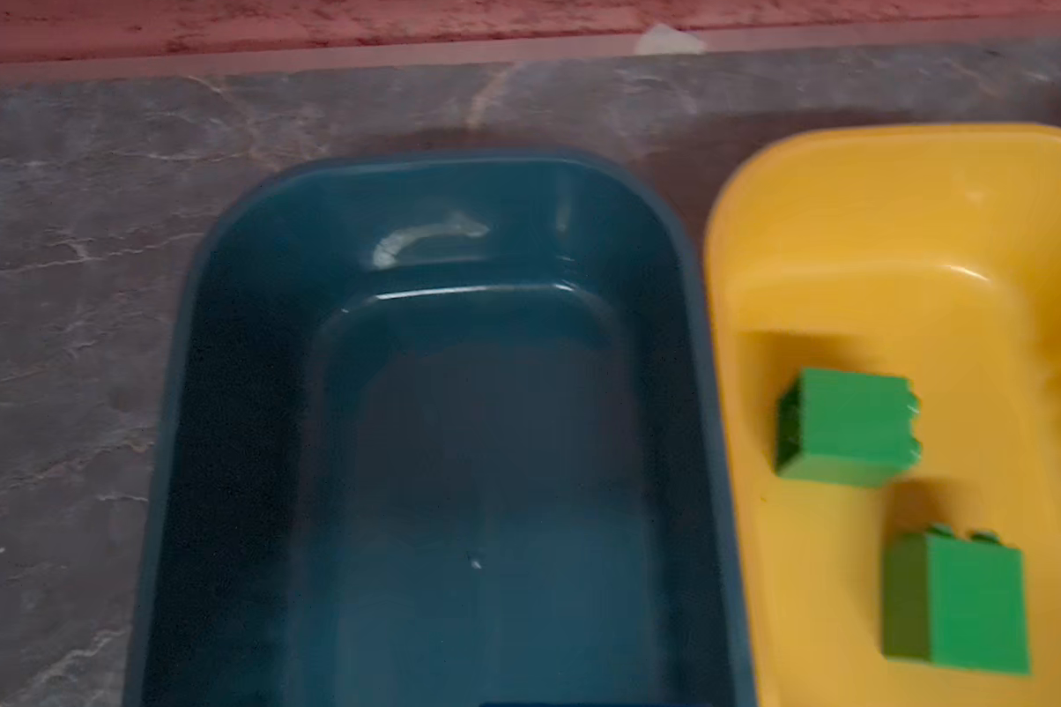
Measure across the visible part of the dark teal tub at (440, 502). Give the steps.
Physical size: about 16.4 cm
Edges: (141, 577), (731, 525)
Size in the image = sqrt((731 - 141)^2 + (577 - 525)^2) = 592 px
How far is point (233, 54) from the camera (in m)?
0.309
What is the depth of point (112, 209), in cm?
27.3
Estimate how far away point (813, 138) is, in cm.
20.5
